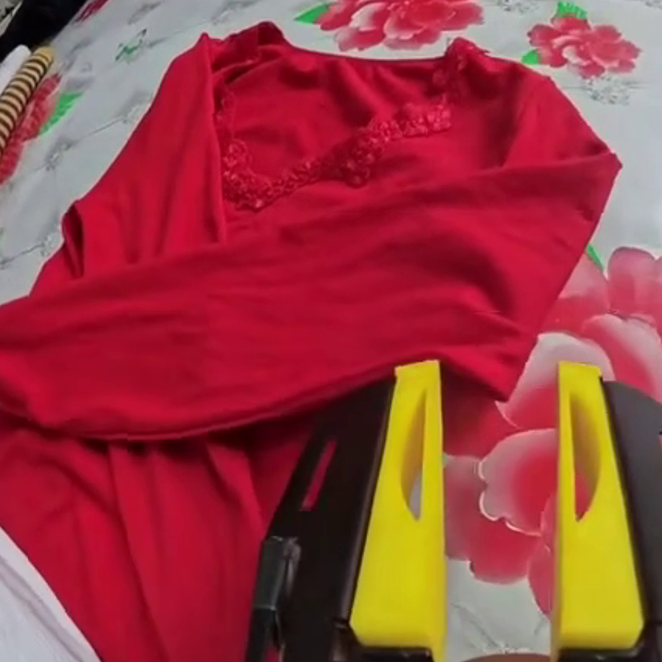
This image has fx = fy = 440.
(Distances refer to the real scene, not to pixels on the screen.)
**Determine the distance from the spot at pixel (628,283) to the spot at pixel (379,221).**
5.0 inches

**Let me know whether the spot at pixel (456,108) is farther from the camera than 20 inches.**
No

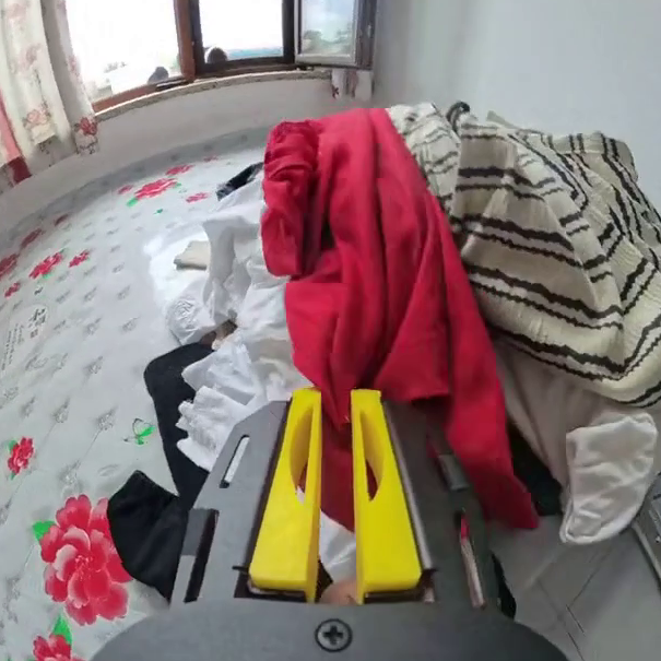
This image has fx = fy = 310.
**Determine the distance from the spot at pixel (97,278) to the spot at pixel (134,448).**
21.9 inches

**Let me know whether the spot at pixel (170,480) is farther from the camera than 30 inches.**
No

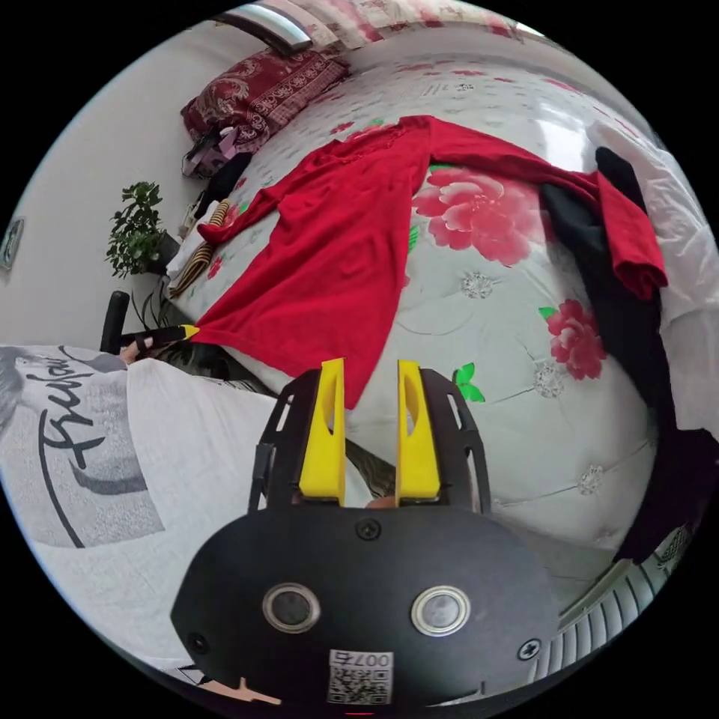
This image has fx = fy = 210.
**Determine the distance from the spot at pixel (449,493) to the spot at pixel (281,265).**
13.5 inches

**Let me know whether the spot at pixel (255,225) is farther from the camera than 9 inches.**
Yes

